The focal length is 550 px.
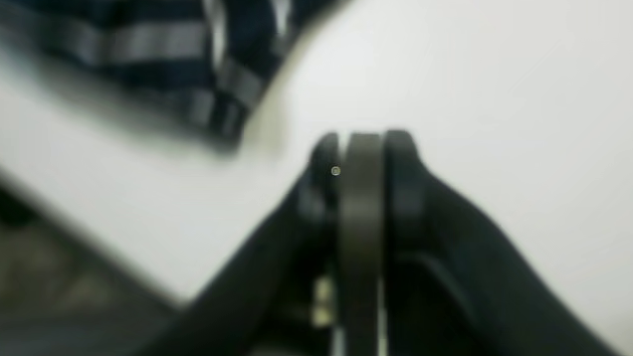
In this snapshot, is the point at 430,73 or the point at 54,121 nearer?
the point at 430,73

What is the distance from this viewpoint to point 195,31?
0.243 meters

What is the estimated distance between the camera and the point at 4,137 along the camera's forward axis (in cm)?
30.2

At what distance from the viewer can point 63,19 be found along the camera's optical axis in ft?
0.840

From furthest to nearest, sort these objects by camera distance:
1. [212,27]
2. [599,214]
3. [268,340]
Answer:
[212,27] → [599,214] → [268,340]

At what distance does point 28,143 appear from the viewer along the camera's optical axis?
292 millimetres

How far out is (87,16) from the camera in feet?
0.834

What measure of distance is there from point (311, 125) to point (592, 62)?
0.104m

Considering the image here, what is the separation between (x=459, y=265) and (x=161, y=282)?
0.196 m

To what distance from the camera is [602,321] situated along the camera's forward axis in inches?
6.63

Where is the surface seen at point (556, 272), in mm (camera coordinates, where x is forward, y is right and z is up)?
(176, 80, -31)

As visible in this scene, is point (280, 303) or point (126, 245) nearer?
point (280, 303)

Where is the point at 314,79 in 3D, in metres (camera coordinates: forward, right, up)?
(0.221, 0.000, 0.038)

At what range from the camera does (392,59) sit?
0.678 feet

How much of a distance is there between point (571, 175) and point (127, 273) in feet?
0.640

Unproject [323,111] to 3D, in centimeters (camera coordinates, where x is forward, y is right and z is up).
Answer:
(21.8, 0.3, 2.6)

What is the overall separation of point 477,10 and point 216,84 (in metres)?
0.109

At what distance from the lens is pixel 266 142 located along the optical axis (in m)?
0.229

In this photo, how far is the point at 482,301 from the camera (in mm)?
69

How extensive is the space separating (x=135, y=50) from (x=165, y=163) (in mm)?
50

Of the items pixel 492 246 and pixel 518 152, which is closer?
pixel 492 246

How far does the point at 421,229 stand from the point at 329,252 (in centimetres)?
1.7

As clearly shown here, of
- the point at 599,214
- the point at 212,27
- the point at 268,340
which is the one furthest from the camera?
the point at 212,27
